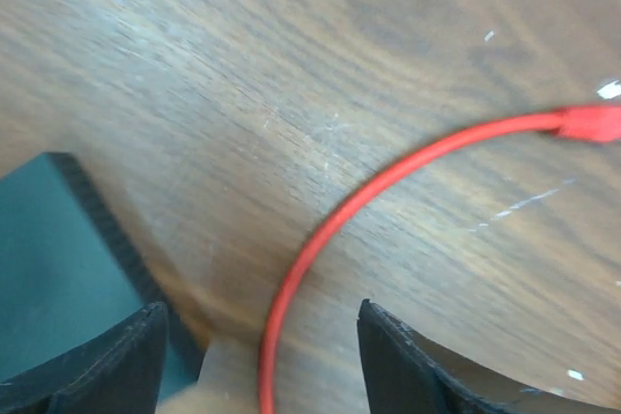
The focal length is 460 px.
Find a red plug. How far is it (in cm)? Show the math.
Position in the image: (593, 123)
Endpoints: (589, 105), (589, 140)
Size in the image = 140 - 105 = 35 px
Physical size ≈ 1.3 cm
Distance from the camera = focal length * physical size / size in the image = 460 * 1.3 / 35 = 17.1 cm
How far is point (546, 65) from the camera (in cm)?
17.4
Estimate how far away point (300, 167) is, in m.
0.180
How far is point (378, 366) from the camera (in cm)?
12.1
